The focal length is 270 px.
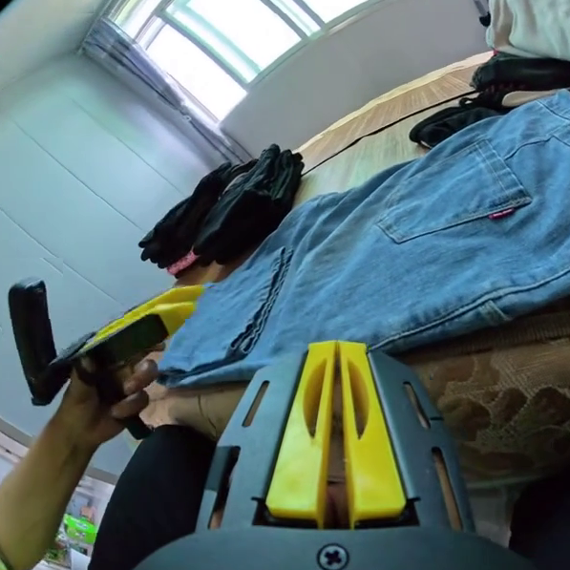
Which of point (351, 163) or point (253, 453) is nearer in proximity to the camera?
point (253, 453)

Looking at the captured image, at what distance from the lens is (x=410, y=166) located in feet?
1.19

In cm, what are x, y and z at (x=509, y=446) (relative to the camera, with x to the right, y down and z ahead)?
(17.6, 11.8, 13.2)

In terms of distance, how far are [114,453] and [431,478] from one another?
7.487ft

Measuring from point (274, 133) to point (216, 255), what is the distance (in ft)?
7.17

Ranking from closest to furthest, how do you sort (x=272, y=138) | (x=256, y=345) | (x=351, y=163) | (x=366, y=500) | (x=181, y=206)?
(x=366, y=500), (x=256, y=345), (x=351, y=163), (x=181, y=206), (x=272, y=138)

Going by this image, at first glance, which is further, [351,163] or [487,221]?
[351,163]

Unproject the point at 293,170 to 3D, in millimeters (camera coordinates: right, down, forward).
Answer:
(16, -370, 854)

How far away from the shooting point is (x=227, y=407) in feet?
1.16

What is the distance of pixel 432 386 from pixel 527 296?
3.77 inches

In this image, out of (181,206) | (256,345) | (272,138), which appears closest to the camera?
(256,345)

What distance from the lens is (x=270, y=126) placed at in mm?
2492

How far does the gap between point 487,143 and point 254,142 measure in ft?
9.13

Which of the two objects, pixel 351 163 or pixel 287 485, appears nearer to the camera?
pixel 287 485

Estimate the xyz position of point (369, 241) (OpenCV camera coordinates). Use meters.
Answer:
(0.096, -0.055, 0.309)

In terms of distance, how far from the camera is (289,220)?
0.55 meters

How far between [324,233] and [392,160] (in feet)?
0.90

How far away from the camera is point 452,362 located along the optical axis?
16.0 cm

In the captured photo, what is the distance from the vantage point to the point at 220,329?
474mm

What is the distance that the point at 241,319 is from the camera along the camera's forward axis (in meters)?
0.44

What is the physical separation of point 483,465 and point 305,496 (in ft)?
0.74

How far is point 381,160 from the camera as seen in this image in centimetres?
56.9

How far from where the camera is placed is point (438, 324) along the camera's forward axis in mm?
159
